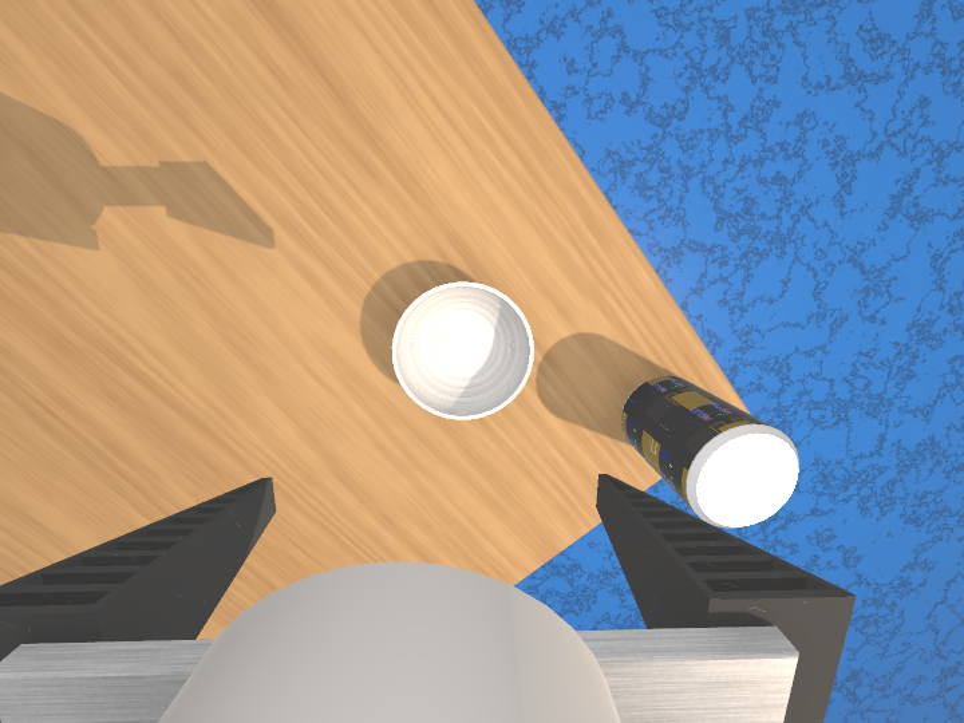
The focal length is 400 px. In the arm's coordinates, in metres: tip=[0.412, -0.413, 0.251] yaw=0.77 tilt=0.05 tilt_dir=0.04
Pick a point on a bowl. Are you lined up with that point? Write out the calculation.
Bowl: at (462, 351)
Where the gripper would land: (446, 349)
Gap right in the image ≈ 0.013 m
Gap up in the image ≈ -0.002 m
Image right, in the arm's axes = (cos(yaw), sin(yaw)) = (cos(0.77), sin(0.77)) = (0.718, 0.696)
Image up, in the arm's axes = (-sin(yaw), cos(yaw)) = (-0.696, 0.718)
Move = gap right × image right + gap up × image up = 0.013 × (0.718, 0.696) + (-0.002) × (-0.696, 0.718) = (0.011, 0.008) m
Target = tip + move = (0.412, -0.413) + (0.011, 0.008) = (0.423, -0.405) m
Distance to move = √(0.011² + 0.008²) = 0.014 m
Lined up (within 0.02 m)? 0.014 < 0.02, so yes
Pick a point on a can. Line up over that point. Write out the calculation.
Can: at (711, 451)
Where the gripper would land: (446, 349)
Gap right in the image ≈ 0.162 m
Gap up in the image ≈ -0.040 m
Image right, in the arm's axes = (cos(yaw), sin(yaw)) = (cos(0.77), sin(0.77)) = (0.718, 0.696)
Image up, in the arm's axes = (-sin(yaw), cos(yaw)) = (-0.696, 0.718)
Move = gap right × image right + gap up × image up = 0.162 × (0.718, 0.696) + (-0.040) × (-0.696, 0.718) = (0.144, 0.084) m
Target = tip + move = (0.412, -0.413) + (0.144, 0.084) = (0.556, -0.329) m
Distance to move = √(0.144² + 0.084²) = 0.167 m
Lined up before moving (within 0.02 m)? 0.167 ≥ 0.02, so no
